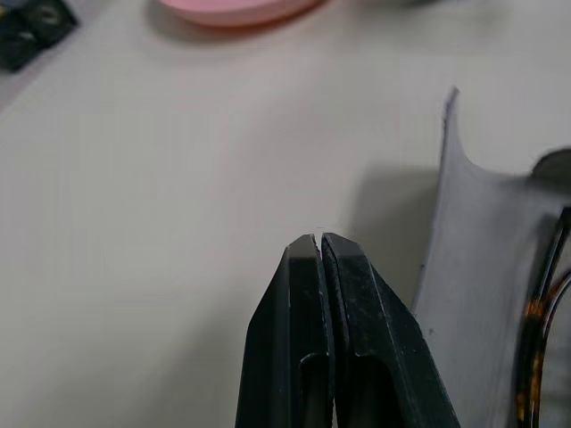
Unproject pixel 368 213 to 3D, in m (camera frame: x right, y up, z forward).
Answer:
(0.041, 0.001, 0.175)

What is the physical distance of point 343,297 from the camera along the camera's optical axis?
0.07 m

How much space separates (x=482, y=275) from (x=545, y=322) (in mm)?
27

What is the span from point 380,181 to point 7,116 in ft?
1.11

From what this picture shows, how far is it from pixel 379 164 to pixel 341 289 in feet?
0.44

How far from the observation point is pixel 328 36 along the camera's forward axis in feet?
0.85

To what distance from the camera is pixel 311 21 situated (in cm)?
27.1

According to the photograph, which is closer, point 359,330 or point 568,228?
point 359,330

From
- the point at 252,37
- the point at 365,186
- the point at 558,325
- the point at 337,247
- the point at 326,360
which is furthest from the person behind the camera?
the point at 252,37

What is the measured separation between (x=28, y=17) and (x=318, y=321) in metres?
0.45

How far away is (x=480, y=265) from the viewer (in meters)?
0.15

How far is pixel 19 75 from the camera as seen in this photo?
13.85 inches

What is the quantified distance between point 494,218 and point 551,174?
3.2 cm

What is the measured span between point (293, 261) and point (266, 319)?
1.5cm

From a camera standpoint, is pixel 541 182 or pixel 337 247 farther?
pixel 541 182

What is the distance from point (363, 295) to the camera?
6.7cm

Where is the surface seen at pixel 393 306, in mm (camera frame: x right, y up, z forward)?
(21, -17, 67)

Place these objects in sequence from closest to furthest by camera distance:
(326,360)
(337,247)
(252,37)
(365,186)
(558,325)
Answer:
1. (326,360)
2. (337,247)
3. (558,325)
4. (365,186)
5. (252,37)

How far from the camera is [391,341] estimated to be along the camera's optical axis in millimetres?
59

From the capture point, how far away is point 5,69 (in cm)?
35.9

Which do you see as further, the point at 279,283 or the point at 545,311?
the point at 545,311

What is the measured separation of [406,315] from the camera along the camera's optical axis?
0.214 feet

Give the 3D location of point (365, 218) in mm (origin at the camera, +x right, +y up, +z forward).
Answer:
(39, -1, 174)
